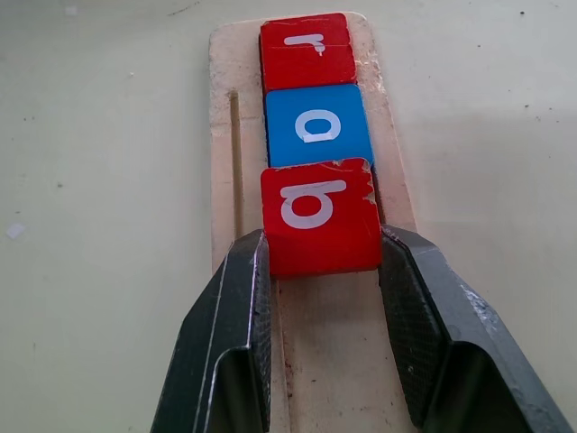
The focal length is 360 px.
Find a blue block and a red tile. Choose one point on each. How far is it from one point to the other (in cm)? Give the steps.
Blue block: pixel (315, 124), depth: about 11.0 cm
Red tile: pixel (319, 207), depth: about 9.4 cm
Gap in the image plane: about 2.6 cm
Depth gap = 11.0 - 9.4 = 1.6 cm
Straight-line distance = sqrt(gap in the image plane^2 + depth gap^2) = sqrt(2.6^2 + 1.6^2) = 3.1 cm
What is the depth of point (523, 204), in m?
0.110
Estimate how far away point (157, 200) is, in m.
0.115
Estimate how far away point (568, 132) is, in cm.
11.9
